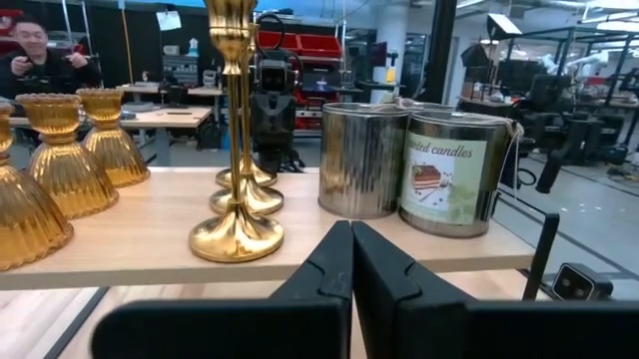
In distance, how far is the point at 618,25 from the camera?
11.351ft

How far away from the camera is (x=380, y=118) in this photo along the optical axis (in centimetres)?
25.4

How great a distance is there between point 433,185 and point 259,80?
403 millimetres

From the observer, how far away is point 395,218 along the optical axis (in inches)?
11.12

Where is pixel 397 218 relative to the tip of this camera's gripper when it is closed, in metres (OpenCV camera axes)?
(0.056, 0.013, 0.173)

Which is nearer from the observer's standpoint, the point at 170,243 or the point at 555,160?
the point at 170,243

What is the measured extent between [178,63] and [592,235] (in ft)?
15.352

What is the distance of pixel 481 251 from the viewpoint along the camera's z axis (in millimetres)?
236

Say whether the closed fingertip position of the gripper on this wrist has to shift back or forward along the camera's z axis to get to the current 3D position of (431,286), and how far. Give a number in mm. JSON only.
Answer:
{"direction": "back", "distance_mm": 47}

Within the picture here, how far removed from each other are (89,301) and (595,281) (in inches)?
23.18

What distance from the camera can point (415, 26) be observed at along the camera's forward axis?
4.118 m

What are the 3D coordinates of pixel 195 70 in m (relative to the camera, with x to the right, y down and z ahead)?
(-1.692, -1.497, 4.281)

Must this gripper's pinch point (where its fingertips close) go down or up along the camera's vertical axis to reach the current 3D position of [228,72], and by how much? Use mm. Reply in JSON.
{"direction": "up", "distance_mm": 85}

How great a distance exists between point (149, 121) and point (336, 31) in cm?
319.9

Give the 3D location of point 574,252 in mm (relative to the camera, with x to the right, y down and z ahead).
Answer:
(1611, 449, 2040)

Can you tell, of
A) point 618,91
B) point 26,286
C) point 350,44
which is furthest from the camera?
point 350,44

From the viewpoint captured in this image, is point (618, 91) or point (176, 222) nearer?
point (176, 222)

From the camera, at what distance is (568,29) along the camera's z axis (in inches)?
144.53

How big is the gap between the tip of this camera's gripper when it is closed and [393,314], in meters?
0.050

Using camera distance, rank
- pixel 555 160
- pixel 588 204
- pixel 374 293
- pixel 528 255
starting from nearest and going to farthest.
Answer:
pixel 374 293
pixel 528 255
pixel 555 160
pixel 588 204

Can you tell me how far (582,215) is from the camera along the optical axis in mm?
2604

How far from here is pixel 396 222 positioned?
0.906 ft

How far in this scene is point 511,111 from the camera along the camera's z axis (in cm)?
81.2

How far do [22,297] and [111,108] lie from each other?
0.251 meters

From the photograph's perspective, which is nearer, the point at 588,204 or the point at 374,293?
the point at 374,293

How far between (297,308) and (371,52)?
190.17 inches

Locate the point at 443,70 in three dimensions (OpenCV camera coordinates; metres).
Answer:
(0.257, -0.237, 0.679)
